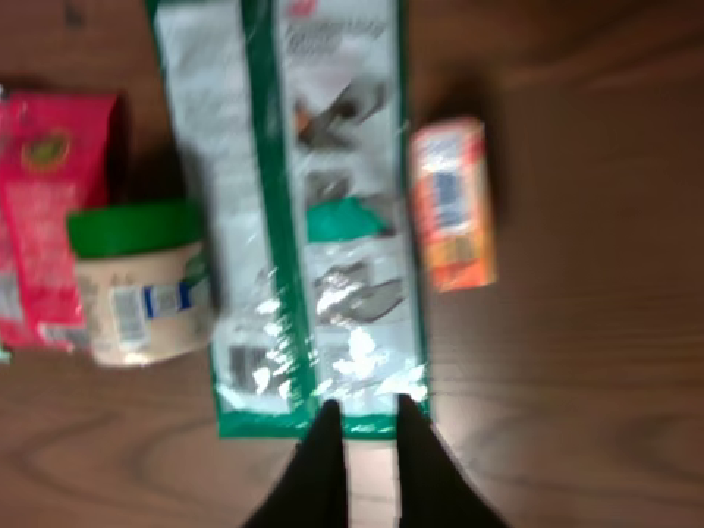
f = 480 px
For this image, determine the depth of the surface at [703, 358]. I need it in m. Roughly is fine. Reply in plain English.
From the viewpoint of this photo, the surface at [703, 358] is 0.25 m away.
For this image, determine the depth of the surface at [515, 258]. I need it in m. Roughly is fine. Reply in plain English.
From the viewpoint of this photo, the surface at [515, 258] is 0.26 m away.
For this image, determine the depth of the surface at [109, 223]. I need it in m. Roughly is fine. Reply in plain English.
From the viewpoint of this photo, the surface at [109, 223] is 0.23 m away.
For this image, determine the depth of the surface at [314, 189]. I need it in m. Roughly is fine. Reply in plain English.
From the viewpoint of this photo, the surface at [314, 189] is 0.25 m away.
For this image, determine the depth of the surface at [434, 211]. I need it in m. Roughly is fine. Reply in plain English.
From the viewpoint of this photo, the surface at [434, 211] is 0.21 m away.
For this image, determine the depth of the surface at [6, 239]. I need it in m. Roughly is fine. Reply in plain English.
From the viewpoint of this photo, the surface at [6, 239] is 0.28 m away.
